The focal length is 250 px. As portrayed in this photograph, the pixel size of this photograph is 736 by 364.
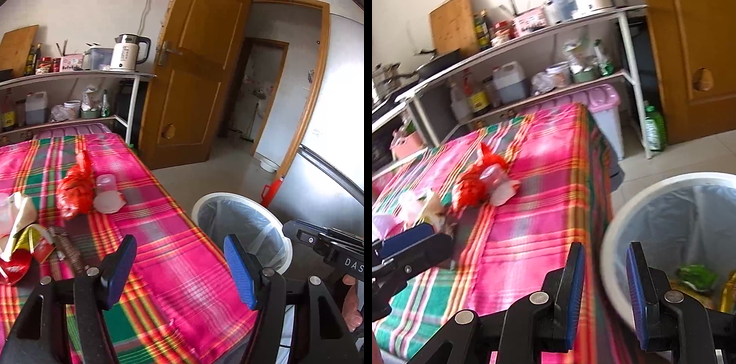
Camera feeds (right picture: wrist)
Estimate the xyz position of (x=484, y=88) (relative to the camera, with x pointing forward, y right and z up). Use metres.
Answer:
(1.312, -0.415, 0.525)

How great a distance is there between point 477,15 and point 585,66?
28.54 inches

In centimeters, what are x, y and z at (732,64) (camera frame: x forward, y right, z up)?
(90.4, 86.2, 61.7)

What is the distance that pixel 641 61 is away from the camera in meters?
1.059

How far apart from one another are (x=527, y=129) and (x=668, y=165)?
0.809 metres

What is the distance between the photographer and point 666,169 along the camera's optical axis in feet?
3.477

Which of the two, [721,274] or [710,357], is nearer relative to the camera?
[710,357]

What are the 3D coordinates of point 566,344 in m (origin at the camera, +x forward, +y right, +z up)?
(0.063, 0.001, -0.049)

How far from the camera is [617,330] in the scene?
0.668ft

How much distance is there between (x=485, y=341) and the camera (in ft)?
0.220

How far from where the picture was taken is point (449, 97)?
135.5 centimetres

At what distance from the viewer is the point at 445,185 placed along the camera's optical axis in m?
0.461

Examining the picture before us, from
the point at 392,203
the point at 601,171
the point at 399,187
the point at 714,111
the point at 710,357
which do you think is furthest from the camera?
the point at 714,111

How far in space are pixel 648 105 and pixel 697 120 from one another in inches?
10.83

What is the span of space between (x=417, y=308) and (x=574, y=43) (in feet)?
3.807

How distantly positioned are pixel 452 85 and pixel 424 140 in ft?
1.213

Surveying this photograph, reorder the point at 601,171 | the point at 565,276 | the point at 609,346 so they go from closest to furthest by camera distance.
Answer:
the point at 565,276
the point at 609,346
the point at 601,171

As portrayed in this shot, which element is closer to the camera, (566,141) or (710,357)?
(710,357)

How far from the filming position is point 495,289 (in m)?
0.220

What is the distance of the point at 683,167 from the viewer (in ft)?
3.374

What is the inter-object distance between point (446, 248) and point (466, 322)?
0.099 metres

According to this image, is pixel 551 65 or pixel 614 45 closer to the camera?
pixel 614 45

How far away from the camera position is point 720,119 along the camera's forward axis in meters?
1.079
